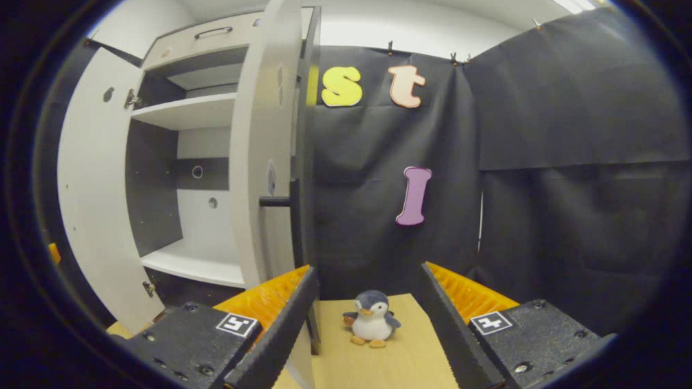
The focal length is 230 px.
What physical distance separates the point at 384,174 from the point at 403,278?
608 mm

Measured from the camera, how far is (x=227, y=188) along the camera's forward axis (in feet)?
2.151

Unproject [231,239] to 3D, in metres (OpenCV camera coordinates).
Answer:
(-0.395, 0.177, 0.672)

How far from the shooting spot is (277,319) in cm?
8.4

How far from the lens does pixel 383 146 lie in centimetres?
97.4

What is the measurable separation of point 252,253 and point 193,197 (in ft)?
2.231

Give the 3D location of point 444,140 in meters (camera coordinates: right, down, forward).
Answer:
(0.485, -0.298, 0.985)

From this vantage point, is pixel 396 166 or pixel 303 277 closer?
pixel 303 277

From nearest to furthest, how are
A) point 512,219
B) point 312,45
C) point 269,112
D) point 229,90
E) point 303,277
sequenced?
point 303,277, point 269,112, point 312,45, point 229,90, point 512,219

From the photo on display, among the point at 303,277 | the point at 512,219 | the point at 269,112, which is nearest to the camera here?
the point at 303,277

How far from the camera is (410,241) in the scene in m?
1.017

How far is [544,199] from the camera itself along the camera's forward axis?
2.011ft

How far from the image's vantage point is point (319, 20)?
1.311 ft

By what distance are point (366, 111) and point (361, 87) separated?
14.3cm

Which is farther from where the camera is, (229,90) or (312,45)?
(229,90)

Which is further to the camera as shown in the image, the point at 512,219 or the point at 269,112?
the point at 512,219

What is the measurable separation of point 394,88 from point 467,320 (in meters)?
1.109

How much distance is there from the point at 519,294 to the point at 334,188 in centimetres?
108.1

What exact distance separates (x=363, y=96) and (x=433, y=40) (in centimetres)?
68.5

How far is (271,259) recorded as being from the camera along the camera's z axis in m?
0.210

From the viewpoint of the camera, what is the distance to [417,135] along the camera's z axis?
0.978m

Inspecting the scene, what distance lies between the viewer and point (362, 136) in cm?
96.8

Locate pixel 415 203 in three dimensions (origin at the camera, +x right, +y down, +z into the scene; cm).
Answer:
(32.5, 5.0, 100.0)
